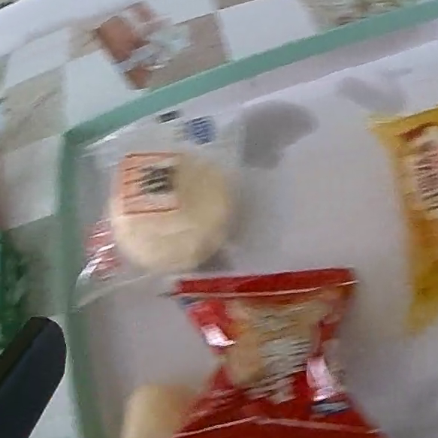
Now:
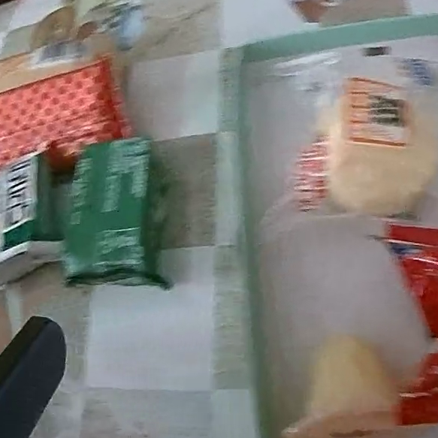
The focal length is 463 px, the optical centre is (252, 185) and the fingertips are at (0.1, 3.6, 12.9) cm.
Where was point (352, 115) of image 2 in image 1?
[126, 191]
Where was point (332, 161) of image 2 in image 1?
[114, 235]
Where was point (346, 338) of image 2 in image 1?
[150, 387]
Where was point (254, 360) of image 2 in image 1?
[79, 412]
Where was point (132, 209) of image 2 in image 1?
out of view
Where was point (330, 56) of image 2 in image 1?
[130, 129]
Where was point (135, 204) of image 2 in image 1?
out of view
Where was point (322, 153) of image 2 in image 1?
[104, 229]
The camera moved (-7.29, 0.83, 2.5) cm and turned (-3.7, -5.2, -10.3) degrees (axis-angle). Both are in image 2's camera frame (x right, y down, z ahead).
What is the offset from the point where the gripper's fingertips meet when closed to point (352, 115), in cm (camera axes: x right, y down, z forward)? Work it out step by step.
Same point in image 1: (126, 191)
Lens distortion: small
With the camera's turn undone = (126, 191) rotated by (3.7, 5.2, 10.3) degrees = (173, 143)
Shift in x = 173 − 352 = -179 px
Pixels from centre = 173 − 252 = -79 px
Depth = (focal length × move right − pixels from centre × move ahead) / shift = (463 × (-7.29) − (-79) × 2.5) / (-179) = (-3375.27 − (-197.5)) / (-179) = -3177.77 / (-179) = 17.8 cm
Right of the camera = (x − centre x) × depth / focal length = (352 − 252) × 17.8 / 463 = 3.8 cm
Down from the camera = (y − centre y) × depth / focal length = (115 − 185) × 17.8 / 463 = -2.7 cm
Offset = (right, down, depth) − fingertips = (3.8, -2.7, 17.8) − (0.1, 3.6, 12.9) = (3.7, -6.3, 4.9) cm
Would closing now pinch that exact spot? no
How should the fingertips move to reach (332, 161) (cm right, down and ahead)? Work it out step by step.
Same point in image 1: (114, 235)
Lens distortion: small
With the camera's turn undone = (114, 235) rotated by (3.7, 5.2, 10.3) degrees = (155, 183)
Shift in x = 155 − 332 = -177 px
Pixels from centre = 155 − 252 = -97 px
Depth = (focal length × move right − pixels from centre × move ahead) / shift = (463 × (-7.29) − (-97) × 2.5) / (-177) = (-3375.27 − (-242.5)) / (-177) = -3132.77 / (-177) = 17.7 cm
Right of the camera = (x − centre x) × depth / focal length = (332 − 252) × 17.7 / 463 = 3.1 cm
Down from the camera = (y − centre y) × depth / focal length = (161 − 185) × 17.7 / 463 = -0.9 cm
Offset = (right, down, depth) − fingertips = (3.1, -0.9, 17.7) − (0.1, 3.6, 12.9) = (3.0, -4.5, 4.8) cm
Would closing now pinch that exact spot? no
